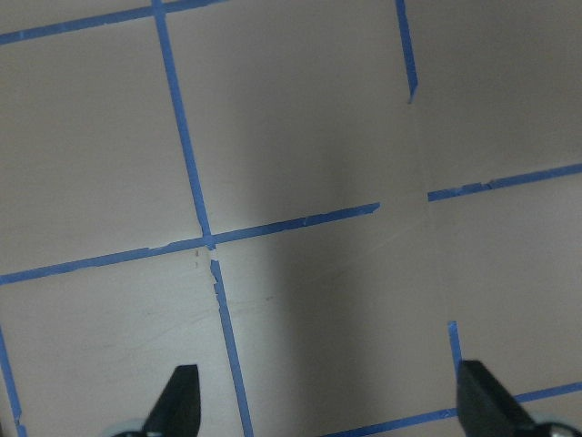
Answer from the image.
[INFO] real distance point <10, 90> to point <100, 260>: 19.5 centimeters
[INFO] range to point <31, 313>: 44.4 centimeters
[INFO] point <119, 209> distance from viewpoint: 43.9 centimeters
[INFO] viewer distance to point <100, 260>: 44.3 centimeters
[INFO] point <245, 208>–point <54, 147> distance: 20.6 centimeters
